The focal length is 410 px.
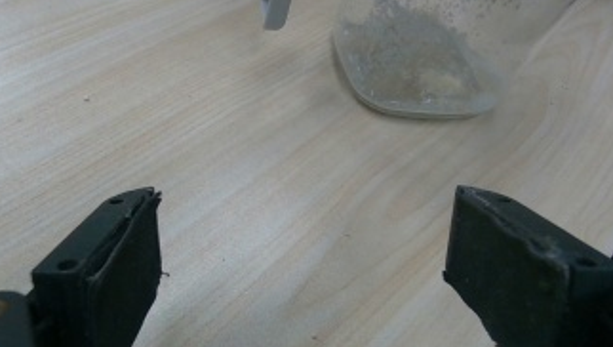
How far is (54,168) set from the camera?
13.5cm

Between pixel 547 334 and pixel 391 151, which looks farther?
pixel 391 151

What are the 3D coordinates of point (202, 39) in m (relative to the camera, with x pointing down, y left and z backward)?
(-0.062, 0.048, -0.188)

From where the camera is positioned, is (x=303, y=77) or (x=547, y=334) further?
(x=303, y=77)

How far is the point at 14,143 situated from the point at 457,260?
147 millimetres

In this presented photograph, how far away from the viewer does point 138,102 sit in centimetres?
15.9

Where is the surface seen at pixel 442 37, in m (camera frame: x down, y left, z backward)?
(-0.054, -0.053, -0.169)

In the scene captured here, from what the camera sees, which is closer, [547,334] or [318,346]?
[547,334]

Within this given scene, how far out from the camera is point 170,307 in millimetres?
118

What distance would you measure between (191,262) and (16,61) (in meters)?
0.11

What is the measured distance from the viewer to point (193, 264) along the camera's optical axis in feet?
0.42

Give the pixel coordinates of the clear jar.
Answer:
(429, 42)

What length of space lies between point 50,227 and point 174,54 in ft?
0.30

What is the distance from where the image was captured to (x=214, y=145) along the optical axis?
155mm

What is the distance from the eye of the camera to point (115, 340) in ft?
0.23

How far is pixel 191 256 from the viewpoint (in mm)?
128

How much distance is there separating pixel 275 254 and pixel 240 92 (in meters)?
0.07

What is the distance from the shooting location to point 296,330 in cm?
12.2
